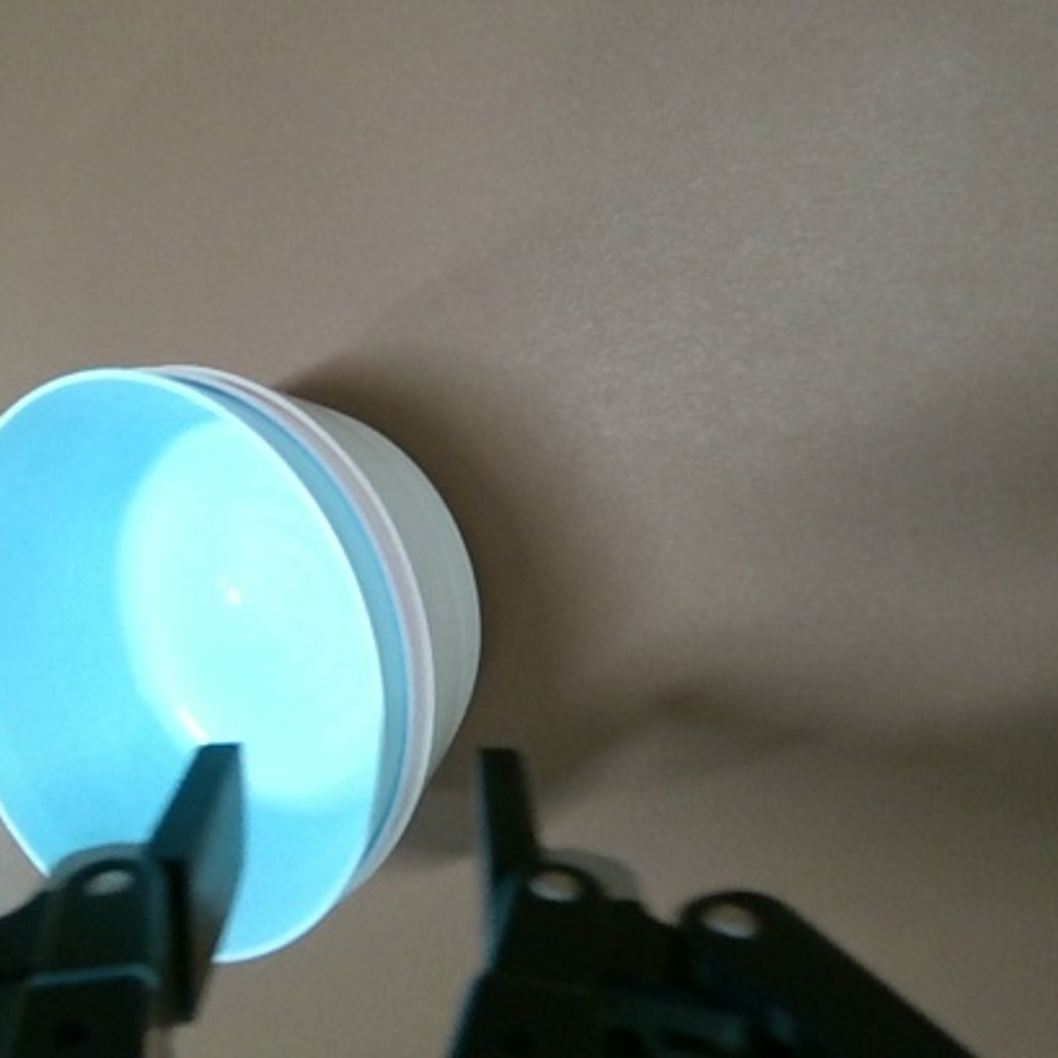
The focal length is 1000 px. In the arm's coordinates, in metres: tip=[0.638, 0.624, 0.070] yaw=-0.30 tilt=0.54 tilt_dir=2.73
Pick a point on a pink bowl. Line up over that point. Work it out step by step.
Pink bowl: pixel (417, 642)
Where the gripper would land: (549, 681)
Gap right in the picture ≈ -0.008 m
Gap up in the picture ≈ 0.019 m
Picture right, in the arm's axes = (cos(yaw), sin(yaw)) = (cos(-0.30), sin(-0.30)) = (0.955, -0.296)
Picture up, in the arm's axes = (-sin(yaw), cos(yaw)) = (0.296, 0.955)
Move = gap right * picture right + gap up * picture up = -0.008 * (0.955, -0.296) + 0.019 * (0.296, 0.955) = (-0.002, 0.021) m
Goal = tip + move = (0.638, 0.624) + (-0.002, 0.021) = (0.636, 0.645) m
Length of the move = sqrt((-0.002)^2 + 0.021^2) = 0.021 m
Lined up already (within 0.02 m)? 0.021 >= 0.02, so no
